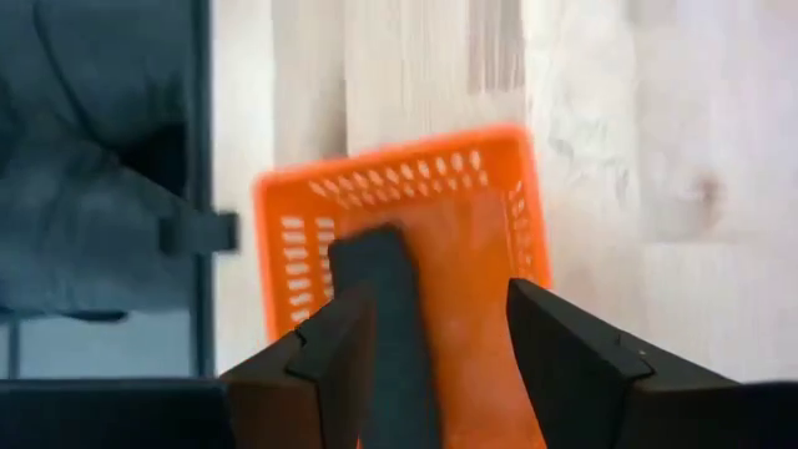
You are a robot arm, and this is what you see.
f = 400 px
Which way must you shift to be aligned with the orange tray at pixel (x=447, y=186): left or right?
Right

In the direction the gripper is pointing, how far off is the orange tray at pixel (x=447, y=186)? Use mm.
79 millimetres

